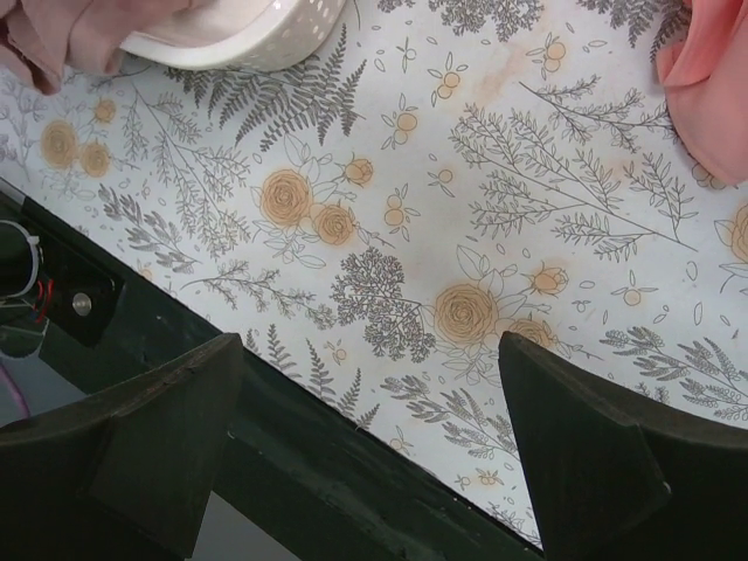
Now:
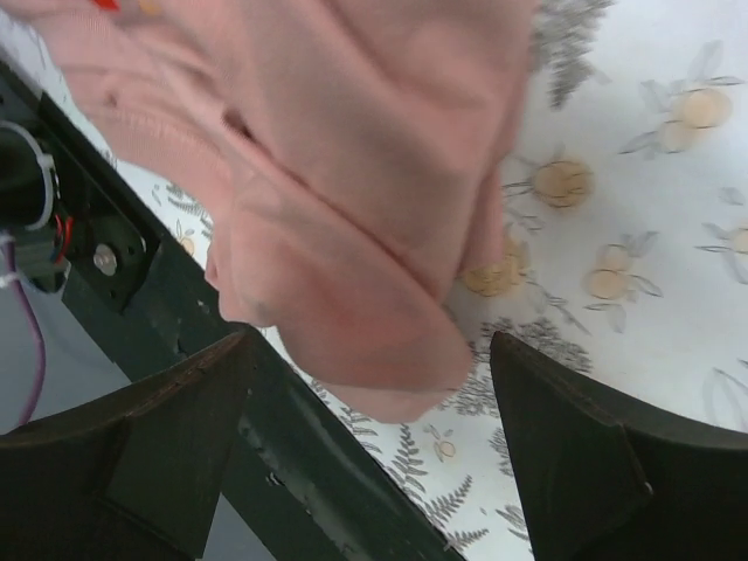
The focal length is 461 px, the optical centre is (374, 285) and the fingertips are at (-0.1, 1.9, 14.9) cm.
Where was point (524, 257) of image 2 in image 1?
[351, 215]
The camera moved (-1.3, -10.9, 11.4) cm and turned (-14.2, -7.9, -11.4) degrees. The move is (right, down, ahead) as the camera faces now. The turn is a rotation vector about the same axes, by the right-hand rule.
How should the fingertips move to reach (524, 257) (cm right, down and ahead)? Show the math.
Same point in image 1: (351, 215)
Lens distortion: small
With the camera's turn undone = (351, 215) rotated by (14.2, 7.9, 11.4) degrees = (443, 94)
Parallax in y = 94 − 257 = -163 px
Pixels from centre = 94 − 285 = -191 px
Depth = (focal length × move down − pixels from centre × move ahead) / parallax = (461 × (-10.9) − (-191) × 11.4) / (-163) = (-5024.9 − (-2177.4)) / (-163) = -2847.5 / (-163) = 17.5 cm
Right of the camera = (x − centre x) × depth / focal length = (524 − 374) × 17.5 / 461 = 5.7 cm
Down from the camera = (y − centre y) × depth / focal length = (257 − 285) × 17.5 / 461 = -1.1 cm
From the fingertips = (right, down, depth) − fingertips = (5.7, -1.1, 17.5) − (-0.1, 1.9, 14.9) = (5.8, -3.0, 2.6) cm
Between the fingers? no
